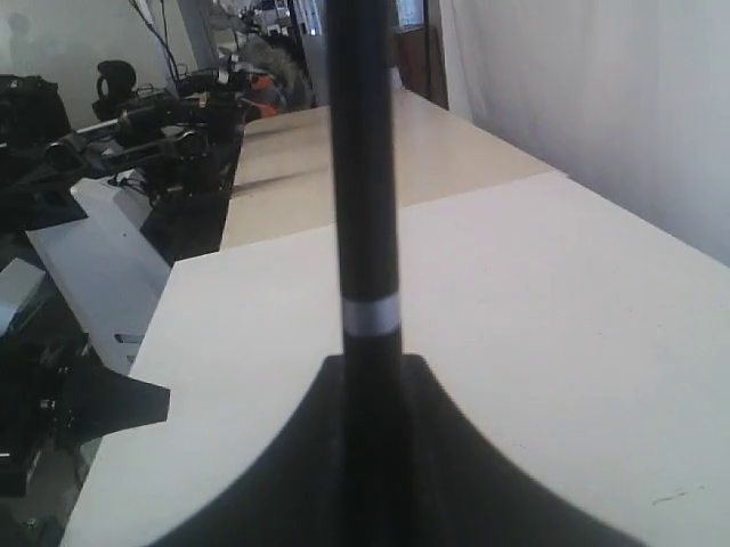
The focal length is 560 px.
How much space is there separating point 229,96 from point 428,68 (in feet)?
3.31

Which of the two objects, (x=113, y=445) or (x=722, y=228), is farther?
(x=722, y=228)

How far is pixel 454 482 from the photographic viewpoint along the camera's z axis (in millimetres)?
76

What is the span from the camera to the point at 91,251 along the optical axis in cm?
147.9

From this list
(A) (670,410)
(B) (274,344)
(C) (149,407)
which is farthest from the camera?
(B) (274,344)

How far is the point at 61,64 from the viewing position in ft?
8.55

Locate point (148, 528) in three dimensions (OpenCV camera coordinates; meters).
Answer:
(-0.183, 0.237, 0.484)

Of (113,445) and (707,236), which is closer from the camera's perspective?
(113,445)

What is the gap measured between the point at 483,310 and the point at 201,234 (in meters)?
0.91

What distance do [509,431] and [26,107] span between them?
176.5cm

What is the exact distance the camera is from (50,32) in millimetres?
2558

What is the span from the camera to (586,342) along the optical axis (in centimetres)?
59.5

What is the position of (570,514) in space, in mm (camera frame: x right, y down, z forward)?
(24, 31, 67)

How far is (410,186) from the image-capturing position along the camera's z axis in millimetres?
1192

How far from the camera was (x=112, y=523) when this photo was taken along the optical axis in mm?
497

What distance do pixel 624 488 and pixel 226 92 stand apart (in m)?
1.25

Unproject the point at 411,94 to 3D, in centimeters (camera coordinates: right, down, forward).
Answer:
(19.1, -62.7, 226.1)

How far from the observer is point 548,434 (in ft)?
1.61

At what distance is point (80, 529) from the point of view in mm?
496

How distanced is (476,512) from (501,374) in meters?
0.53

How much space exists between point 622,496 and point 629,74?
707 mm

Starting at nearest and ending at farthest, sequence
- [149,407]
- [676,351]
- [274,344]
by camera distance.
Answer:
[149,407]
[676,351]
[274,344]

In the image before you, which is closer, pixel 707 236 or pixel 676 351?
pixel 676 351
